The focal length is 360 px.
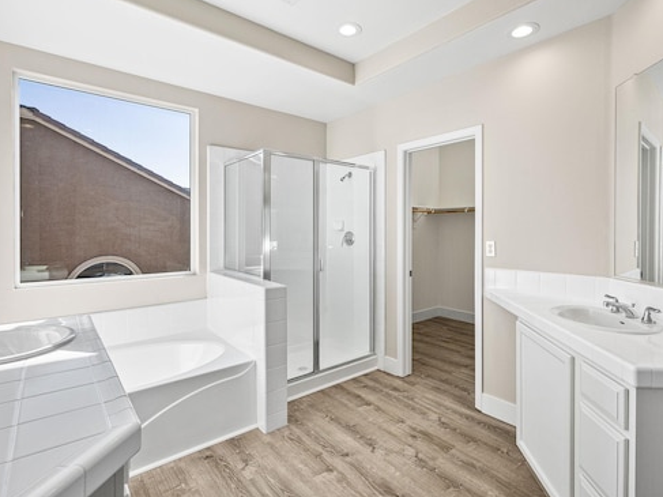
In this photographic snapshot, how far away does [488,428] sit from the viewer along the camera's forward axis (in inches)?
95.3

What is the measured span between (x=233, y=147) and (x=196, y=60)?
891mm

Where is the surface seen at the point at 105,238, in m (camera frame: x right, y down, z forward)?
(-1.74, -0.08, 2.93)

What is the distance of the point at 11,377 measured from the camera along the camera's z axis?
1154 millimetres

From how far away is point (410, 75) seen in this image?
2.77 metres

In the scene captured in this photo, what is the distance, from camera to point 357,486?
194 centimetres

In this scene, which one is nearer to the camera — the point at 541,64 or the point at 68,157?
the point at 541,64

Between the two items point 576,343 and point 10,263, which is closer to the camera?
point 576,343

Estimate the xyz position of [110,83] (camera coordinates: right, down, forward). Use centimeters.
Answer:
(-165, -125, 280)

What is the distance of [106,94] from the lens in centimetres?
285

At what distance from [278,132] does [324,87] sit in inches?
32.6

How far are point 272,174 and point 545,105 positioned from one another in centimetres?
199

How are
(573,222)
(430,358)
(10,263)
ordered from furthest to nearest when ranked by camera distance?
(430,358) > (10,263) > (573,222)

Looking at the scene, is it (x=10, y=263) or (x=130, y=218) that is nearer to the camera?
(x=10, y=263)

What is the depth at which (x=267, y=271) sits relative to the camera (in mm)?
2846

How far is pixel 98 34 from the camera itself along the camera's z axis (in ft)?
7.53

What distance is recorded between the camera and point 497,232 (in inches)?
99.8

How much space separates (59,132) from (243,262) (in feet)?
5.23

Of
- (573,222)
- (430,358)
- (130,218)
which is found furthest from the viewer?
(430,358)

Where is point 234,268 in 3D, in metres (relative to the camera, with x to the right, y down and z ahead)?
(-0.84, 0.17, 3.28)

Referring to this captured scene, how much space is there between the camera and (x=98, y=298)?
282cm

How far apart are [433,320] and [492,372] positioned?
8.37ft

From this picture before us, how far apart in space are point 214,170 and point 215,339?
1.46 metres
